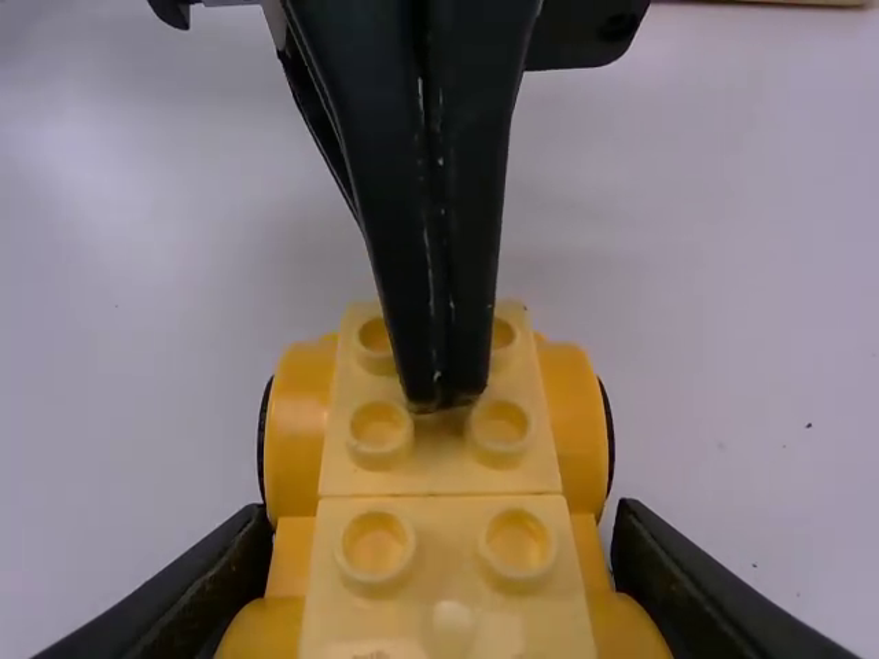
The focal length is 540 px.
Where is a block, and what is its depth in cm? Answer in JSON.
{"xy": [437, 577], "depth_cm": 6.7}
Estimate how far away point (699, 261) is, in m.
0.167
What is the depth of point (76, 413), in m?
0.125
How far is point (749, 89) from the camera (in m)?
0.256
